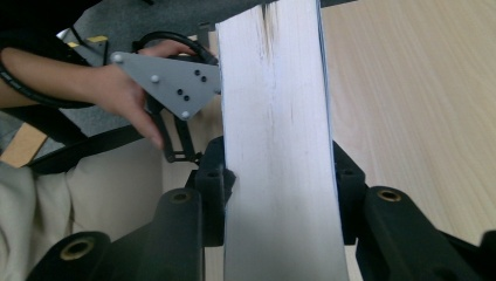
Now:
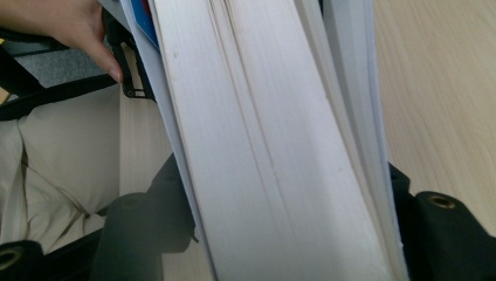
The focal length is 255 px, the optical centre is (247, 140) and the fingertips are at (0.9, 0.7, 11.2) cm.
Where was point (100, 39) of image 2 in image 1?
[141, 106]
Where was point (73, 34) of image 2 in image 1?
[116, 104]
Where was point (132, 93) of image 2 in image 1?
[173, 157]
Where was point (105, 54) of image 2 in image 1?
[147, 122]
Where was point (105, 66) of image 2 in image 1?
[147, 134]
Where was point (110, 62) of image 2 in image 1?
[151, 130]
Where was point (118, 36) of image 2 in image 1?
[158, 108]
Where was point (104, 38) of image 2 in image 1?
[145, 104]
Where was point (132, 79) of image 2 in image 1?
[172, 143]
